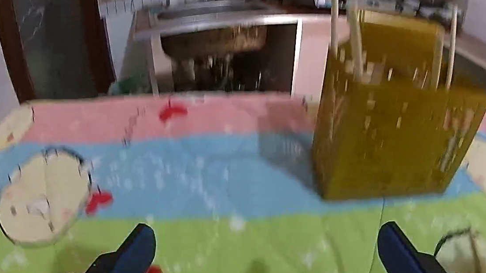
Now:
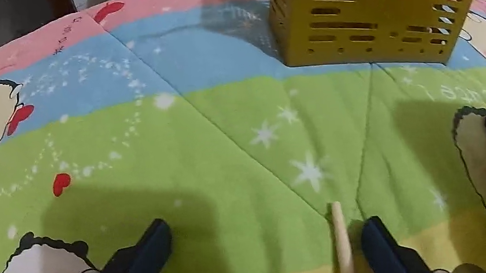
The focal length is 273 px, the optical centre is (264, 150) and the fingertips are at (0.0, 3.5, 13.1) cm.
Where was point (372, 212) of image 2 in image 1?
out of view
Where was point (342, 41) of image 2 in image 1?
[366, 185]
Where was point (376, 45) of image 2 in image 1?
[390, 186]
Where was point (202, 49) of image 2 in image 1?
[261, 180]
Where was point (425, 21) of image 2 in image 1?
[430, 168]
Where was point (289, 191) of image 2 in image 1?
out of view
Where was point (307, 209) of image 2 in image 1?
out of view
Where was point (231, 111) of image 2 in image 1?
[285, 239]
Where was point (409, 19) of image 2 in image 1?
[418, 169]
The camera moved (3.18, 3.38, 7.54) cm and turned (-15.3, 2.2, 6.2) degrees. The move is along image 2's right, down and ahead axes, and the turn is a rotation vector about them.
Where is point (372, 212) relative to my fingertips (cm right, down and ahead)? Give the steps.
Same point in image 1: out of view, so can't triangulate
Estimated depth ≈ 11.6 cm
Right of the camera ≈ 4.9 cm
Down from the camera ≈ 2.9 cm
Offset = (right, down, depth) - fingertips = (4.9, 2.9, 11.6) - (0.0, 3.5, 13.1) = (4.9, -0.6, -1.5) cm
Would the fingertips close on that exact spot? maybe
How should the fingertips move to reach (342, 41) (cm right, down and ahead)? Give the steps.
Same point in image 1: (366, 185)
Lens distortion: too large to triangulate
Estimated depth ≈ 17.1 cm
Right of the camera ≈ 5.3 cm
Down from the camera ≈ -7.5 cm
Offset = (right, down, depth) - fingertips = (5.3, -7.5, 17.1) - (0.0, 3.5, 13.1) = (5.3, -11.0, 4.0) cm
Would the fingertips close on that exact spot? no
